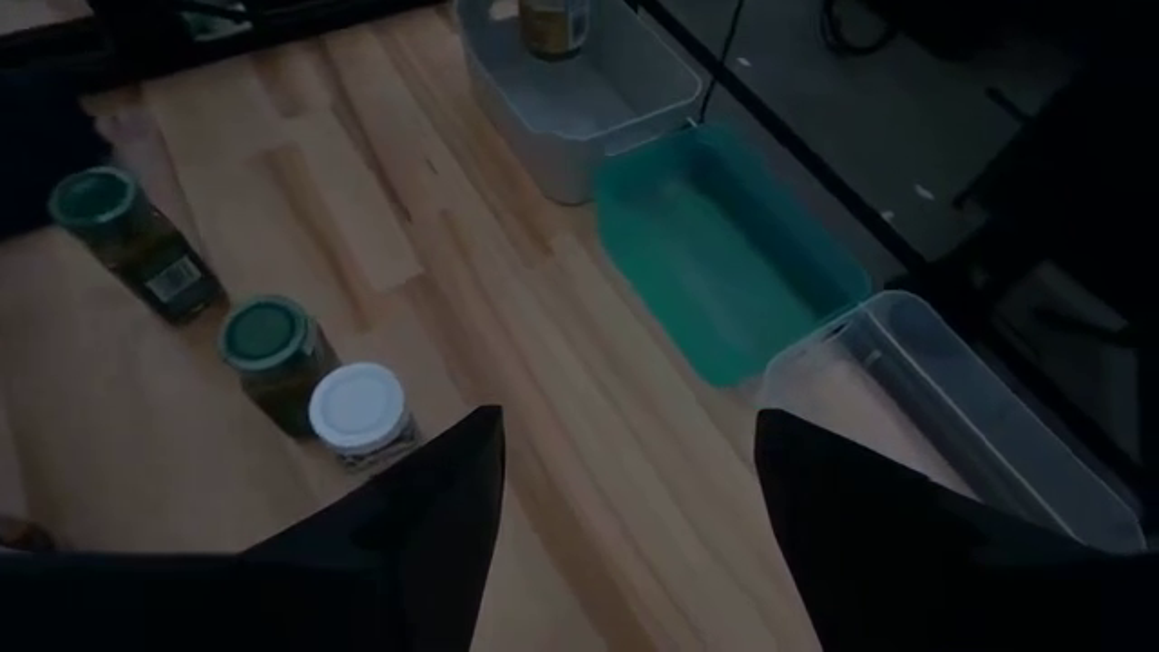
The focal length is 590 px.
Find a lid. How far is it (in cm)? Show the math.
Location: (359, 399)
Opposite edges: (315, 430), (401, 387)
Span in pixels = √((401 − 315)² + (430 − 387)²) = 96 px
True span ≈ 4.4 cm
Distance = focal length × true span / span in pixels = 590 × 4.4 / 96 = 27.0 cm
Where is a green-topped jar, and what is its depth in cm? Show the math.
Location: (272, 341)
Opposite edges: (249, 396), (318, 327)
Span in pixels = √((318 − 249)² + (396 − 327)²) = 98 px
True span ≈ 5.1 cm
Distance = focal length × true span / span in pixels = 590 × 5.1 / 98 = 30.7 cm
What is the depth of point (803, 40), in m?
2.085
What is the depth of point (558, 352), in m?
0.431
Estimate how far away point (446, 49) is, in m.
0.587
